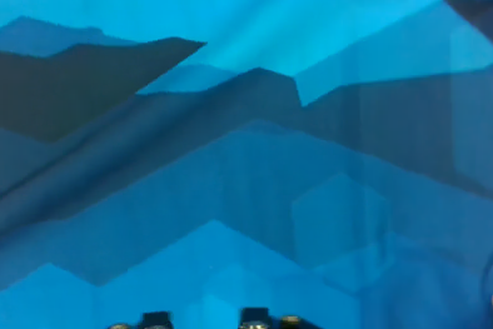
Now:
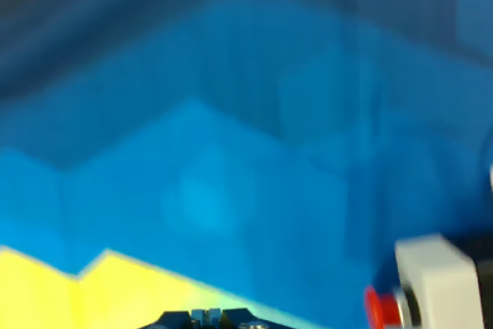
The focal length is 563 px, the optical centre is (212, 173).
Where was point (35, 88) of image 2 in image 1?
[72, 204]
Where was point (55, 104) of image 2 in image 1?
[89, 218]
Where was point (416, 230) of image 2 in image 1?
out of view
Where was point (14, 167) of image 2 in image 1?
[48, 274]
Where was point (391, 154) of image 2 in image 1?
[396, 275]
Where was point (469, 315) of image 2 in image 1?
out of view
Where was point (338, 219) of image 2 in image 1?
out of view
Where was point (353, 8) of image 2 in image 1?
[358, 141]
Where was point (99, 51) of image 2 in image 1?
[130, 173]
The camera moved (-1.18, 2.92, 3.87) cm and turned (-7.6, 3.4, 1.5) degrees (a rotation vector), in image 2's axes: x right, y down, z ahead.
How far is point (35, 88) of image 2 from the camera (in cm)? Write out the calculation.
In image 1: (72, 204)
Lens distortion: small
With the camera's turn undone = (72, 204) rotated by (7.6, -3.4, -1.5) degrees = (36, 133)
Shift in y = 133 - 88 = 45 px
Pixels from centre = 133 - 173 = -40 px
Depth = (focal length * move down - pixels from centre * move ahead) / shift = (563 * 2.92 - (-40) * 3.87) / 45 = (1643.96 - (-154.8)) / 45 = 1798.76 / 45 = 40.0 cm
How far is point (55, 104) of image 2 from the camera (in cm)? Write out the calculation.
In image 1: (89, 218)
Lens distortion: small
With the camera's turn undone = (89, 218) rotated by (7.6, -3.4, -1.5) degrees = (54, 147)
Shift in y = 147 - 104 = 43 px
Pixels from centre = 147 - 173 = -26 px
Depth = (focal length * move down - pixels from centre * move ahead) / shift = (563 * 2.92 - (-26) * 3.87) / 43 = (1643.96 - (-100.62)) / 43 = 1744.58 / 43 = 40.6 cm
